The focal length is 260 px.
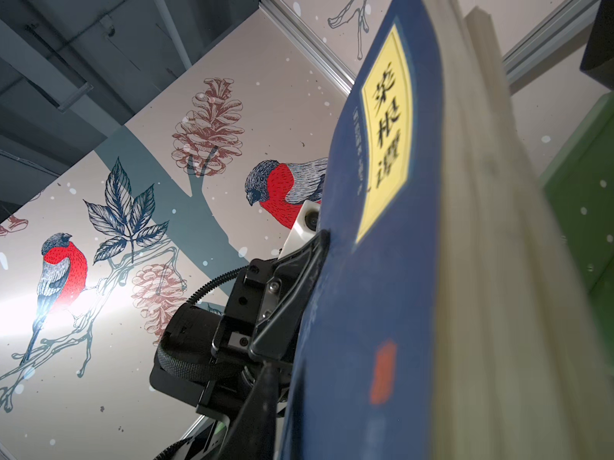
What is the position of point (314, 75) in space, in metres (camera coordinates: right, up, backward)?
(0.021, 0.376, -0.667)

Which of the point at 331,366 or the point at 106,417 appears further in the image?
the point at 106,417

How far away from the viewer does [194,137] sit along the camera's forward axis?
61.8 cm

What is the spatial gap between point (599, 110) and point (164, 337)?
40.6cm

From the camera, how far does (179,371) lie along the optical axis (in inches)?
8.99

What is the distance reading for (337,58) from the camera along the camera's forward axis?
2.101 ft

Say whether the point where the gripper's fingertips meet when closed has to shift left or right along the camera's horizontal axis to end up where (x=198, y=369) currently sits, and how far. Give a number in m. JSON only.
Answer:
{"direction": "left", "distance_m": 0.093}

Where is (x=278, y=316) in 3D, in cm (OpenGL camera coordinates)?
(-1.7, -4.7, -15.2)

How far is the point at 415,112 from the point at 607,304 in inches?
10.04

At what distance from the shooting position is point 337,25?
582 millimetres

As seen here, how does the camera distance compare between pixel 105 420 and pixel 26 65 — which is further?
pixel 26 65

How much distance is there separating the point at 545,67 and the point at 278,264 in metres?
0.48

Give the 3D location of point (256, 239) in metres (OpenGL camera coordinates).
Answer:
(-0.118, -0.020, -0.607)

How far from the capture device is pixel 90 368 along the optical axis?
53.4cm

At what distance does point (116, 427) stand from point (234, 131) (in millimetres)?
640

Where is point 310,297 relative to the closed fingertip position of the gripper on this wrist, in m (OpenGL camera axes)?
(0.002, 0.014, -0.051)

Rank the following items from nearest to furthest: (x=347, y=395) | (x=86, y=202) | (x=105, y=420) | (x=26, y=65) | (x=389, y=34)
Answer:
(x=347, y=395) → (x=389, y=34) → (x=105, y=420) → (x=86, y=202) → (x=26, y=65)

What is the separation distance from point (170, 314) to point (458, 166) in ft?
2.08

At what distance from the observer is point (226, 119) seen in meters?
0.63

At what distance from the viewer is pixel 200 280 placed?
582 mm

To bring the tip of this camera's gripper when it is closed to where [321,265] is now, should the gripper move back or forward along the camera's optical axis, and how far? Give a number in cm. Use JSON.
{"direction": "forward", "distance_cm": 4.8}

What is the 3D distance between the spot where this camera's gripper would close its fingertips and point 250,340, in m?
0.08

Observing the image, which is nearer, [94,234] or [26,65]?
[94,234]

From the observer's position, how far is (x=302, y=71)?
0.67m

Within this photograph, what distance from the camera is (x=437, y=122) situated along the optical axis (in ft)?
0.20

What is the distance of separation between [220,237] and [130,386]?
33.5cm

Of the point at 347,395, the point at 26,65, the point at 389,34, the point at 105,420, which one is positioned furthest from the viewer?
the point at 26,65
